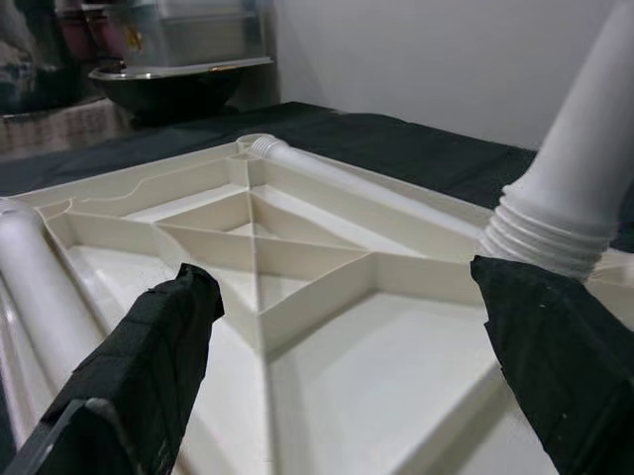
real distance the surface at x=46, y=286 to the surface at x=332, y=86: 74 cm
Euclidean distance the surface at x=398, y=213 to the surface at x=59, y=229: 31 cm
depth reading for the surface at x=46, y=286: 27 cm
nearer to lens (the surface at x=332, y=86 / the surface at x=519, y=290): the surface at x=519, y=290
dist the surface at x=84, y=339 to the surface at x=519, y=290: 24 cm
